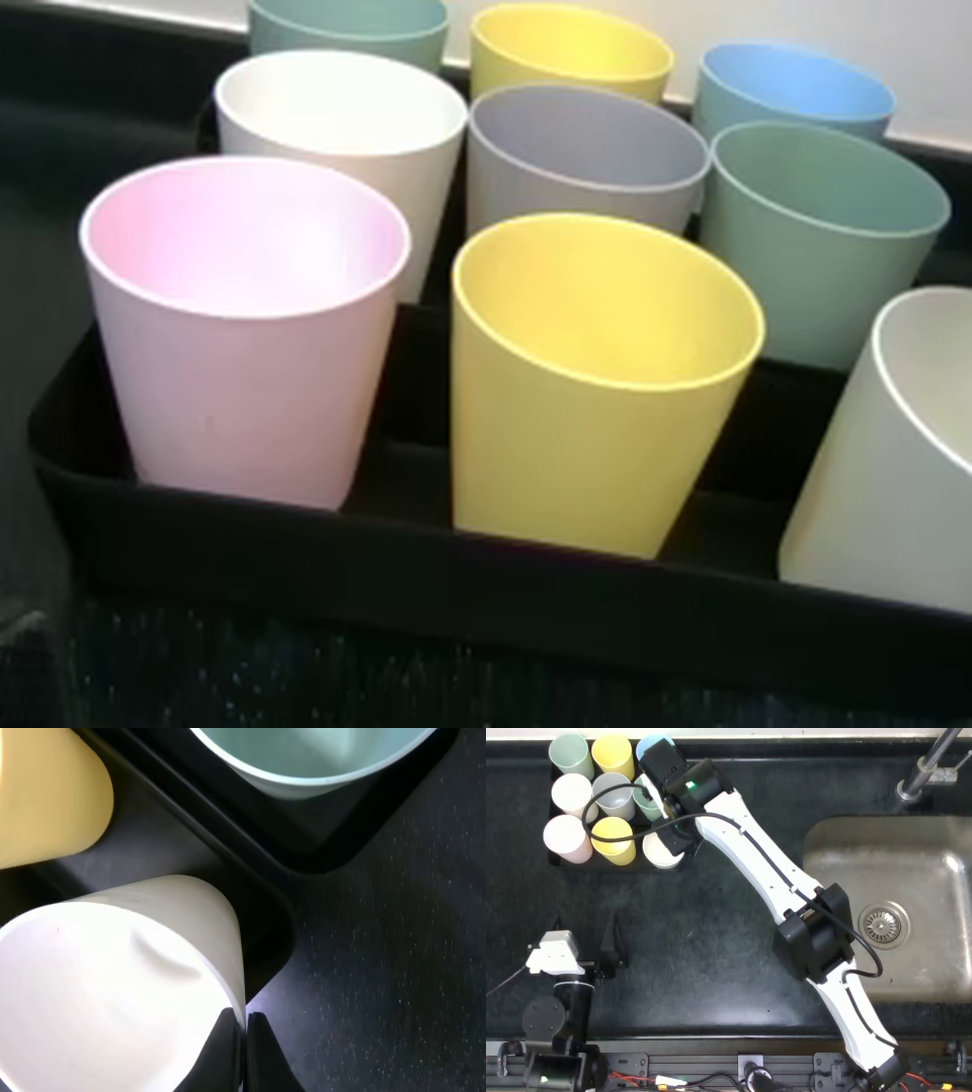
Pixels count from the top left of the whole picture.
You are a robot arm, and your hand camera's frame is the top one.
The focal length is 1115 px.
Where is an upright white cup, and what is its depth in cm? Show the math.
Location: (341, 104)
Opposite edges: (264, 56), (442, 209)
Apparent size = sqrt((442 - 264)^2 + (209 - 56)^2) = 235 px
True size ≈ 8.0 cm
Distance = focal length * true size / apparent size = 1115 * 8.0 / 235 = 38.0 cm
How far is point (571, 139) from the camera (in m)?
0.393
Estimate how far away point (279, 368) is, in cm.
26.2
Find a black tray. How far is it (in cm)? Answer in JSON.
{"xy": [483, 588], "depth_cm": 27.8}
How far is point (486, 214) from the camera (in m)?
0.357
